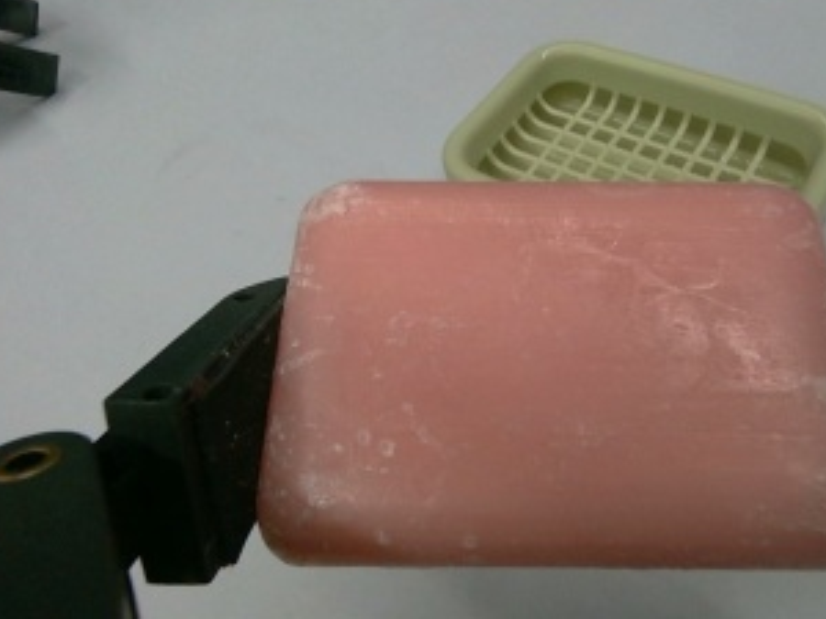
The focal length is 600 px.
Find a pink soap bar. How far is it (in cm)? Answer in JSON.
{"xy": [568, 397], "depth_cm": 7.1}
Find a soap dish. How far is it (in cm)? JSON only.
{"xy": [596, 114], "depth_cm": 23.8}
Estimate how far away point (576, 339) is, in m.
0.074
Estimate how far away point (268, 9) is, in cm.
34.5
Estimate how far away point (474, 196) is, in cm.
8.3
